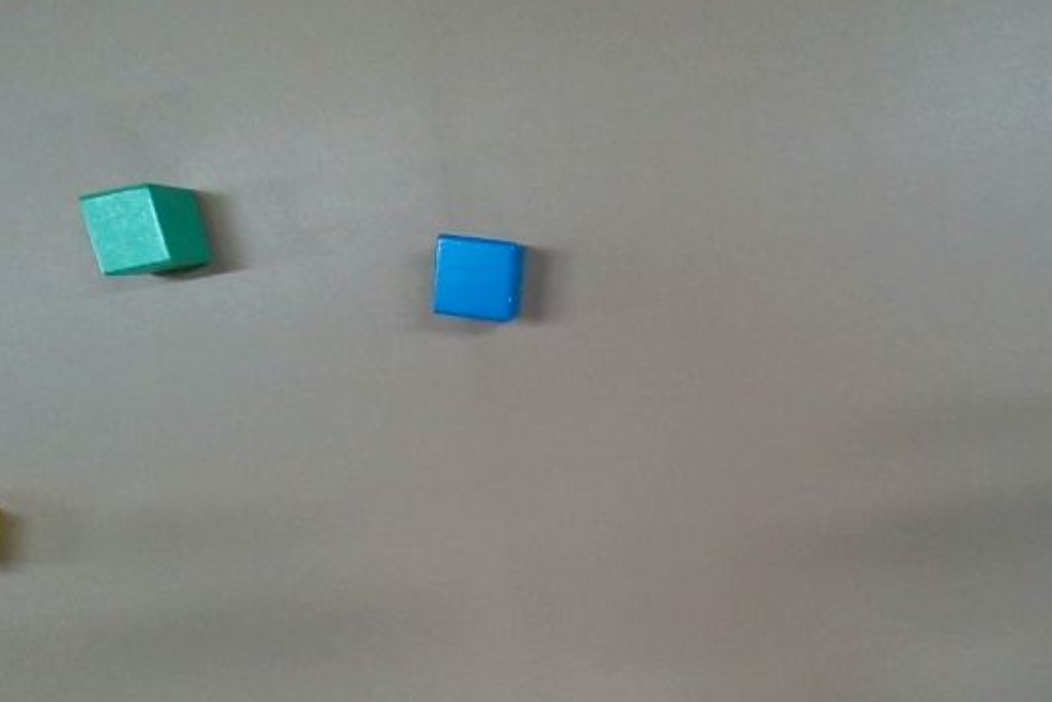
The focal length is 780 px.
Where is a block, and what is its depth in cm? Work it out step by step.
Position in the image: (143, 226)
Edge pixels: (137, 186), (153, 271)
Size in the image = √((153 − 137)² + (271 − 186)²) = 86 px
Real size ≈ 5.2 cm
Depth = focal length × real size / size in the image = 780 × 5.2 / 86 = 47.2 cm
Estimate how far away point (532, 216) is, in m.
0.523
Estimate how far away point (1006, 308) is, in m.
0.525
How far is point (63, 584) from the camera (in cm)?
60.8
